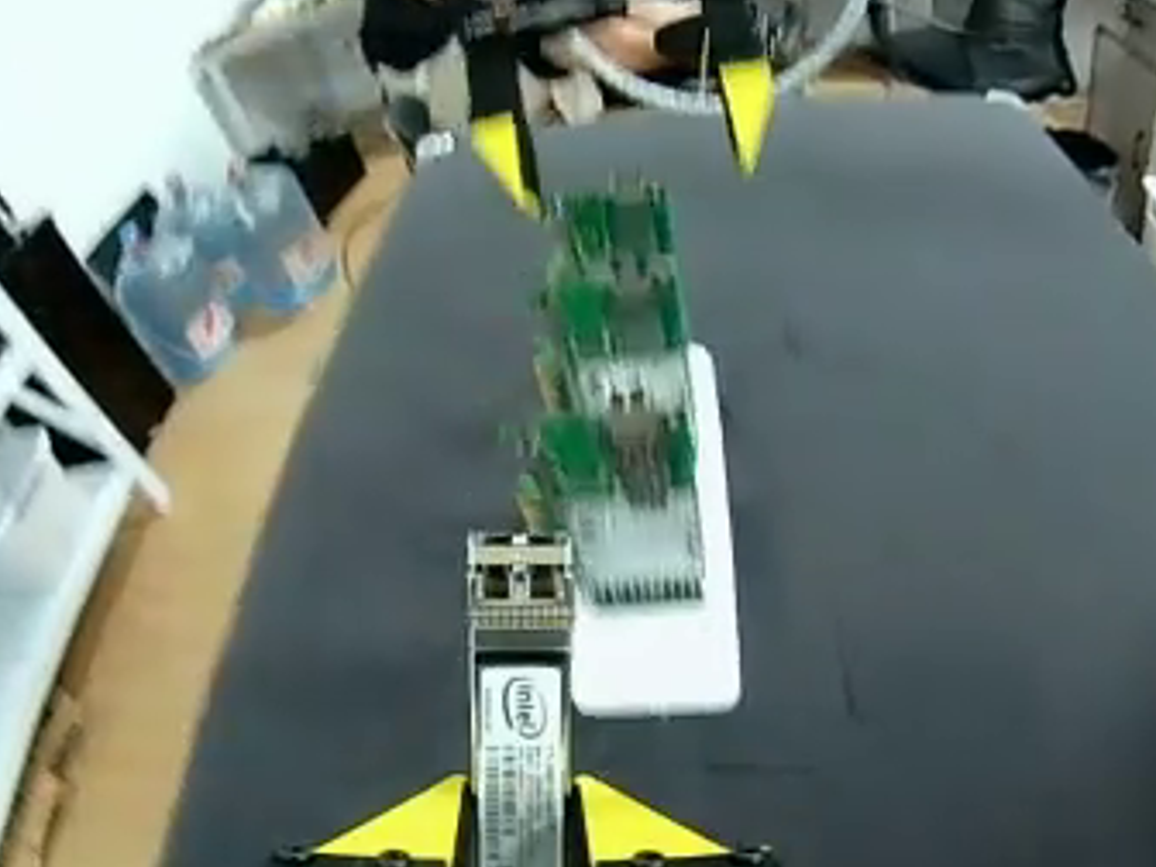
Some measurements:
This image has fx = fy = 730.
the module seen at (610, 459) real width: 6.7 cm
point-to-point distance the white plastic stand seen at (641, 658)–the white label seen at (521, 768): 24.7 cm
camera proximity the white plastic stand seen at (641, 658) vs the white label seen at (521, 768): the white label
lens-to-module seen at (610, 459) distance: 25.0 cm
